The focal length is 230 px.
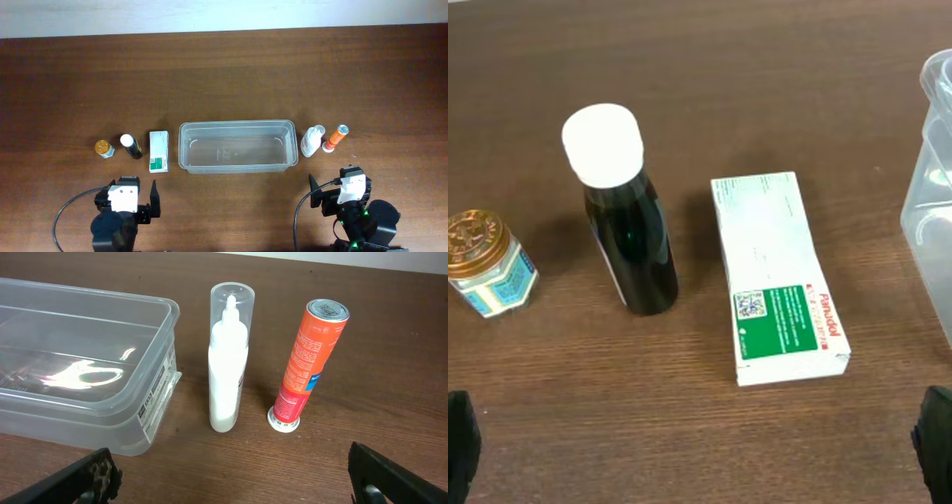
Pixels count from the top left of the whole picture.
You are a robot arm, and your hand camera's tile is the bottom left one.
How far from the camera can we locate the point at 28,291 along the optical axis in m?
0.245

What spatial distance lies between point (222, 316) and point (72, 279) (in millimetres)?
460

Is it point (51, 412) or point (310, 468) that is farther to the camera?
point (310, 468)

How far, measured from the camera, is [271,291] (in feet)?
1.437

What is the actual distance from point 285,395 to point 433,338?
32.3 cm

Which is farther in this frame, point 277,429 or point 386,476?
point 277,429

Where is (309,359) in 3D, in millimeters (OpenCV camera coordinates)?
(65, -13, 168)

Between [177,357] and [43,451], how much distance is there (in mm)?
178

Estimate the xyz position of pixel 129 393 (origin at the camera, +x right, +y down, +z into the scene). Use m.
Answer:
(-0.065, 0.011, 0.159)

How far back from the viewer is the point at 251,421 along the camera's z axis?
25.0cm

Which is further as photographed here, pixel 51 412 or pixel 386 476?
pixel 51 412

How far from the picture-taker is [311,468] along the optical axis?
0.217 meters

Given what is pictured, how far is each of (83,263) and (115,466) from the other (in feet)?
1.886

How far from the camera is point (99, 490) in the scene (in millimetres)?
80

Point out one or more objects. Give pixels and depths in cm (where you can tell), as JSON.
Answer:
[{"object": "clear cap", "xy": [231, 311]}, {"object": "orange tube", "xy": [305, 364], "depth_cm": 17.3}]

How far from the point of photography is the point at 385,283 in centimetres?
47.6

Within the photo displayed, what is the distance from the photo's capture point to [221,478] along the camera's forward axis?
0.687 feet

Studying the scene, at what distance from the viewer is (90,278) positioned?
18.10 inches
